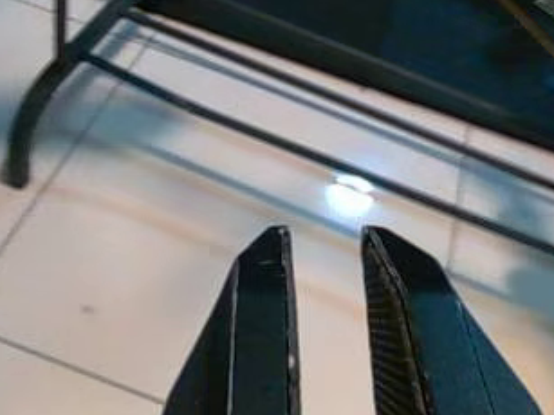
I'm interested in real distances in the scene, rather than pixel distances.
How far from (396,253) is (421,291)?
10mm

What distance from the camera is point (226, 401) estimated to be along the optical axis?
7.2cm

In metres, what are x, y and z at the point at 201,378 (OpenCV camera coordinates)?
(-0.008, 0.017, 0.077)

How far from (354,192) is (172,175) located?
261 mm

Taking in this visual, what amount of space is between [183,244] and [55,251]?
0.514 ft

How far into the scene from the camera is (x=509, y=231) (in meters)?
0.96

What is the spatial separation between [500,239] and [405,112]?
26.7cm

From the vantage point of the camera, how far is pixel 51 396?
0.80m

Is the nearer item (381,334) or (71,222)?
(381,334)

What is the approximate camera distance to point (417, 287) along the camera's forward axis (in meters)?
0.09

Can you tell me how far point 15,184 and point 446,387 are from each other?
928 mm

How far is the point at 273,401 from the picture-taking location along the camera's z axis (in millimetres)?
72

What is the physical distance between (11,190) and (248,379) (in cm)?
92.3

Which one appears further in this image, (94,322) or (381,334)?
(94,322)

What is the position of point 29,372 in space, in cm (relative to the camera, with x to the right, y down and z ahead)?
(-27.0, 17.9, 81.2)

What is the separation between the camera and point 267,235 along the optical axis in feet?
0.33

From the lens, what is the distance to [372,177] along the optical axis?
95.5 centimetres

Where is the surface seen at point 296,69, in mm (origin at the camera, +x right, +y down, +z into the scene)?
(34, -231, 1212)

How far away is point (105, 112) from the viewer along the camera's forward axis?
1042 mm

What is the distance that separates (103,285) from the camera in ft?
2.90
